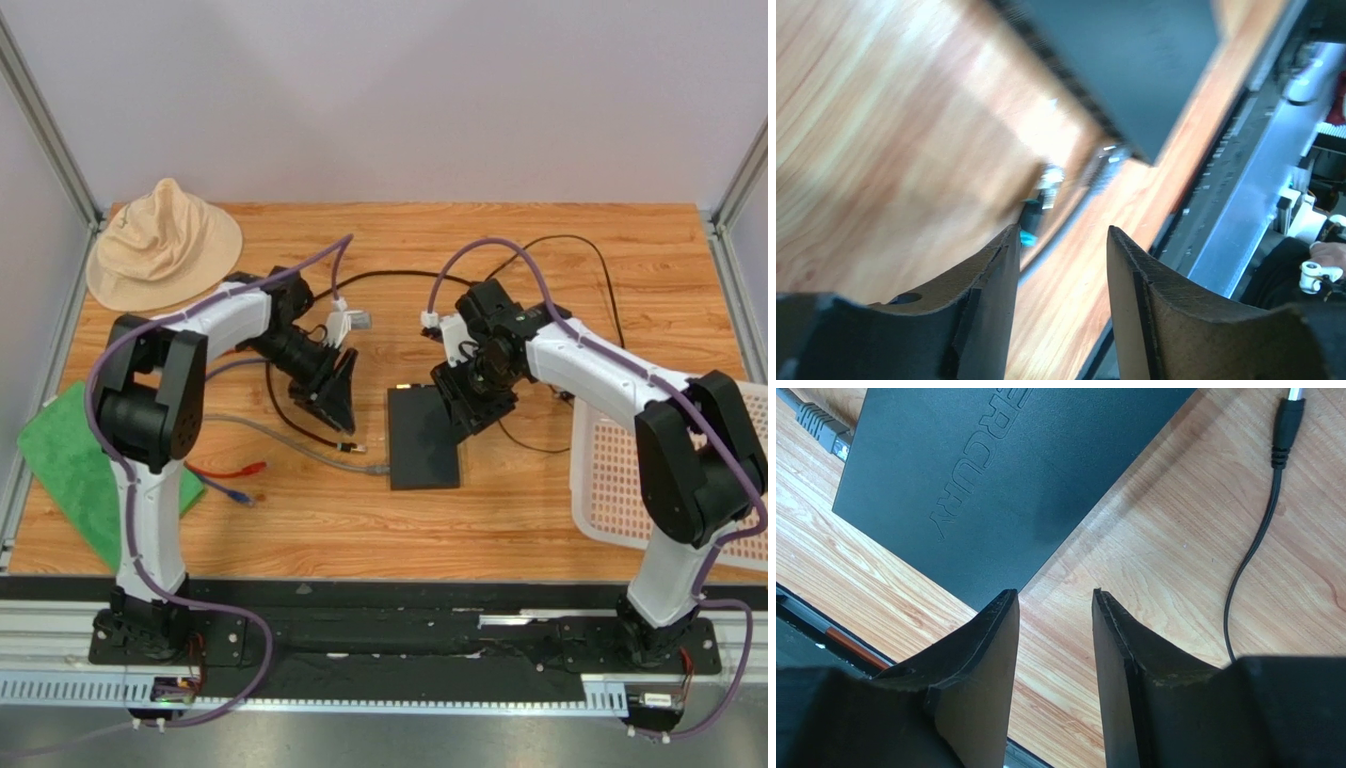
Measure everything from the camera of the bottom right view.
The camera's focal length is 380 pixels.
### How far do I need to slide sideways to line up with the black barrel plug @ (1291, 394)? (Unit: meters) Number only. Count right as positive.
0.083

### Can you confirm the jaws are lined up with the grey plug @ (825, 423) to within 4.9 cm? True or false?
False.

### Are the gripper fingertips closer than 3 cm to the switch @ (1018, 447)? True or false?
False.

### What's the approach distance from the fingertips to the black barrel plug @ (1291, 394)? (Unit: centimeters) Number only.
4.5

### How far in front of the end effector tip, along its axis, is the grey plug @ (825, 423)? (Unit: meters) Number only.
0.077

